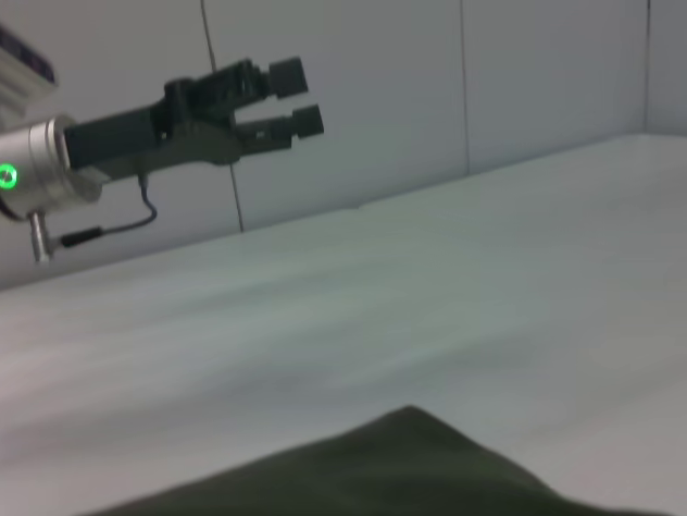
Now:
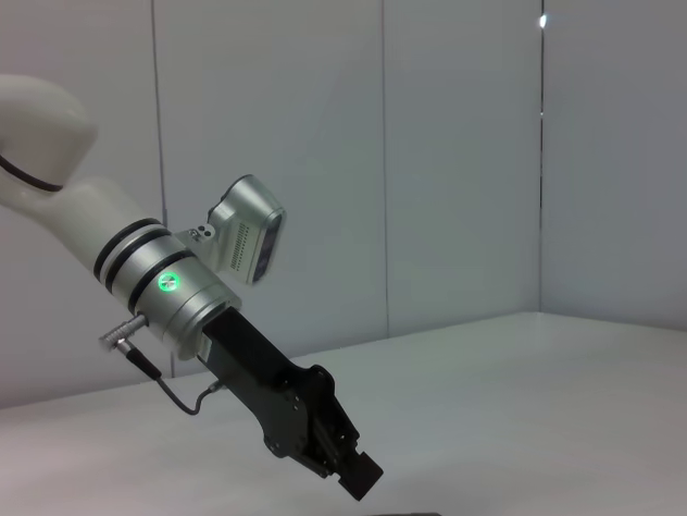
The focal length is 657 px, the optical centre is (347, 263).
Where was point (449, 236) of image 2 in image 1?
[537, 53]
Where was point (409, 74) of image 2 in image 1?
out of view
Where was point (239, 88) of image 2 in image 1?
out of view
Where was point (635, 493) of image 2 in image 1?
out of view
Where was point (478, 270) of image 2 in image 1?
[572, 90]
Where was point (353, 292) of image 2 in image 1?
[428, 128]
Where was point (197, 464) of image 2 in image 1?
[262, 324]
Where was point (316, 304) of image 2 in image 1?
[387, 145]
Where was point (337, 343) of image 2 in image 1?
[412, 185]
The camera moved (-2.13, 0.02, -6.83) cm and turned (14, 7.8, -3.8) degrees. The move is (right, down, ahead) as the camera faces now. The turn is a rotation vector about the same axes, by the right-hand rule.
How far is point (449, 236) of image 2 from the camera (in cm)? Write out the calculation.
Same point in image 1: (537, 53)
Lens distortion: small
With the camera's turn undone = (537, 53) rotated by (-14, -7.8, 3.8) degrees = (444, 233)
Shift in x = 444 - 449 = -5 px, too small to triangulate
Depth ≈ 120.2 cm
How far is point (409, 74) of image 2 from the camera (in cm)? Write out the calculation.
Same point in image 1: out of view, so can't triangulate
Depth ≈ 112.1 cm
